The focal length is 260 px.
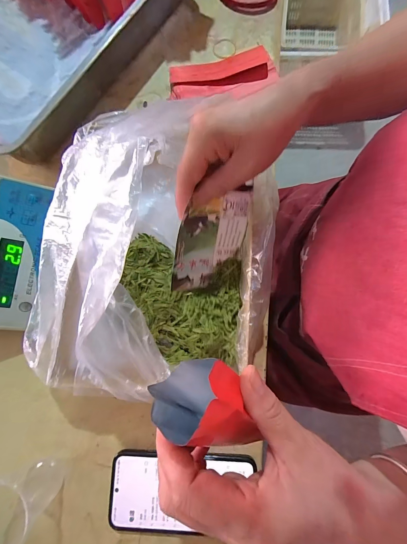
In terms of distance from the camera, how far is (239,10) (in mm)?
434

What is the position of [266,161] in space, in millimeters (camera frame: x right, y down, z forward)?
(55, -97, 230)

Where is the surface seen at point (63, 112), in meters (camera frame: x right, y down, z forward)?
(-0.214, -0.244, 0.400)

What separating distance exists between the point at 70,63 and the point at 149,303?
0.413 meters

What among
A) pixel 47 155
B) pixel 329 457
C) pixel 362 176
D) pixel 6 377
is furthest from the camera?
pixel 47 155

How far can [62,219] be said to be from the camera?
22.9 centimetres

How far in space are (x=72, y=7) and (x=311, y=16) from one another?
1.505 m

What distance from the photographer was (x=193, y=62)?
0.430 metres

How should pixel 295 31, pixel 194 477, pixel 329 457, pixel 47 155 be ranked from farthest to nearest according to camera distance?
pixel 295 31 > pixel 47 155 > pixel 329 457 > pixel 194 477

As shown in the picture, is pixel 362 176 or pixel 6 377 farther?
pixel 6 377

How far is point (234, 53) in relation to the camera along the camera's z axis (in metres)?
0.423

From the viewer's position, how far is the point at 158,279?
1.058 ft

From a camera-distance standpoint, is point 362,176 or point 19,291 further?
point 19,291

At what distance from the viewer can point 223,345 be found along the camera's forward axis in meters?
0.301

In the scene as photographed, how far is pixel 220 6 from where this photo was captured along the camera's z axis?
0.442 metres

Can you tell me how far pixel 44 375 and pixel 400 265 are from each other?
32.7 centimetres

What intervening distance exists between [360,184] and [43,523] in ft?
1.620

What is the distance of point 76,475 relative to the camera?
0.308 meters

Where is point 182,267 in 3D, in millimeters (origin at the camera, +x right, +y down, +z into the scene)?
(-25, -5, 303)

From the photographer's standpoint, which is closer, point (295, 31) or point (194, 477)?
point (194, 477)

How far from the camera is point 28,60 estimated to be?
0.417 meters

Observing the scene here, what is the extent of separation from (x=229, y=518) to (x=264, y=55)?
0.523 metres

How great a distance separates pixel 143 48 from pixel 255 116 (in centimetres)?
35.8
